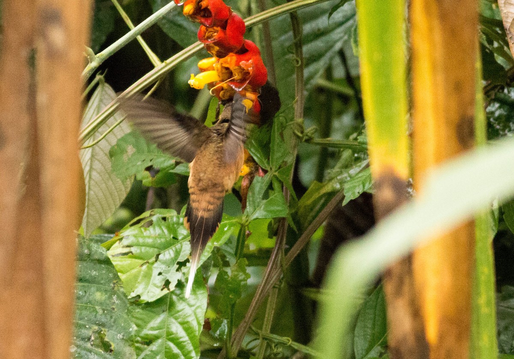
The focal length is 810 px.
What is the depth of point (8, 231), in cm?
26.1
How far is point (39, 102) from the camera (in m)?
0.262
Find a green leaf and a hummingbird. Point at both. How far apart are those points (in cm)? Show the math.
Green leaf: at (100, 163), depth ~ 58.3 cm
Hummingbird: at (201, 157), depth ~ 51.1 cm
Offset in the image plane ~ 7.8 cm
Depth offset = 58.3 - 51.1 = 7.2 cm
Straight-line distance = sqrt(offset in the image plane**2 + depth offset**2) = sqrt(7.8**2 + 7.2**2) = 10.6 cm
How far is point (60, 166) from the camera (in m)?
0.260
